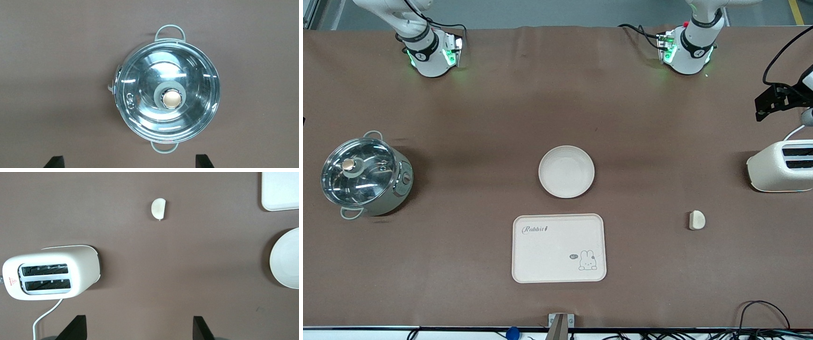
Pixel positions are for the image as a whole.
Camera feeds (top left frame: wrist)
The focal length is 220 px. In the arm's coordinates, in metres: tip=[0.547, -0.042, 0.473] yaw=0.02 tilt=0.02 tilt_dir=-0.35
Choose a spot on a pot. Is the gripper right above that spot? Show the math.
Pot: pixel (168, 97)
Going straight down, the gripper lands at: (137, 82)
Error right in the picture ≈ 0.070 m
Error up in the picture ≈ -0.023 m
Picture right, in the arm's axes = (cos(yaw), sin(yaw)) = (cos(0.02), sin(0.02)) = (1.000, 0.020)
Picture up, in the arm's axes = (-sin(yaw), cos(yaw)) = (-0.020, 1.000)
Move = error right × picture right + error up × picture up = 0.070 × (1.000, 0.020) + (-0.023) × (-0.020, 1.000) = (0.070, -0.022) m
Goal = tip + move = (0.547, -0.042) + (0.070, -0.022) = (0.617, -0.064) m
Distance to move = √(0.070² + (-0.022)²) = 0.073 m
Lined up (within 0.02 m)? 0.073 ≥ 0.02, so no
